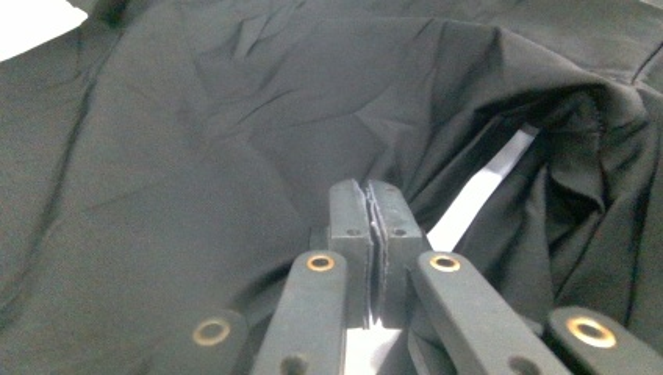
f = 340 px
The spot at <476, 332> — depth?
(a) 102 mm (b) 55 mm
b
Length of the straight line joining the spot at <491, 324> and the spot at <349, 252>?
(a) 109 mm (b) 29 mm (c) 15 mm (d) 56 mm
b
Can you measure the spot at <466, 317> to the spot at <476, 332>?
3 mm
